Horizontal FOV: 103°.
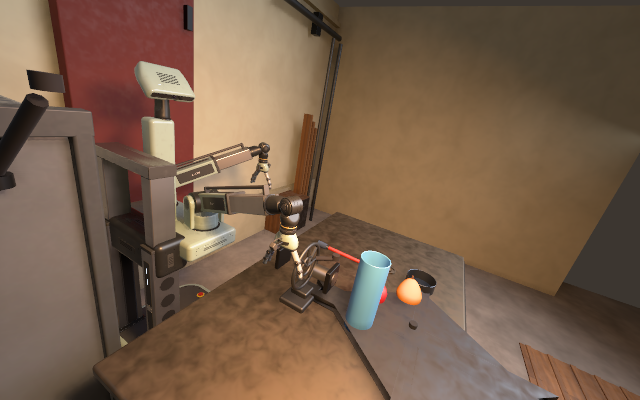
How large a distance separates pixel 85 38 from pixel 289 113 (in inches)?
80.40

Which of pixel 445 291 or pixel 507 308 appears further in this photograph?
pixel 507 308

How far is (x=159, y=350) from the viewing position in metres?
0.80

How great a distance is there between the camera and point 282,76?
284.0 cm

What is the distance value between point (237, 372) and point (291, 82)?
2.95 meters

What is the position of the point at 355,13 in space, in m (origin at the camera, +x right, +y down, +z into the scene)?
(0.466, -2.447, 3.329)

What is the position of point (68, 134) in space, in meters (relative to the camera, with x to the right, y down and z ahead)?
(-0.663, -0.173, 0.669)

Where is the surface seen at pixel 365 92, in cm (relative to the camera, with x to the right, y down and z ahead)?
(62.6, -148.0, 349.2)

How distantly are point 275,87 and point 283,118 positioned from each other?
38.4cm

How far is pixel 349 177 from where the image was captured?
3.88 m

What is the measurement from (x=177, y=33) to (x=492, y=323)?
347.5cm

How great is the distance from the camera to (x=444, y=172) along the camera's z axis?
3.25 metres

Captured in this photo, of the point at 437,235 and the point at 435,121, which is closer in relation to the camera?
the point at 435,121

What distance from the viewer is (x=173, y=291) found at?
1.20 meters

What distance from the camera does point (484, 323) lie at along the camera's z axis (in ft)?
7.71

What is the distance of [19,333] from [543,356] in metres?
3.15

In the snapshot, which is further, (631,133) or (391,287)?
(631,133)

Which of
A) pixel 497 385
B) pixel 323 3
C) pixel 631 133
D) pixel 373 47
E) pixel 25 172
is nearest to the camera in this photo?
pixel 25 172

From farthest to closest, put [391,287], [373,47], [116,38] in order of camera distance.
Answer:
[373,47]
[116,38]
[391,287]

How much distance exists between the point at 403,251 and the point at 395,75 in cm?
253.8

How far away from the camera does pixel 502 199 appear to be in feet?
9.91

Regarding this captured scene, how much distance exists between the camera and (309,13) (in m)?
2.66

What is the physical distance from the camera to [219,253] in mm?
2667
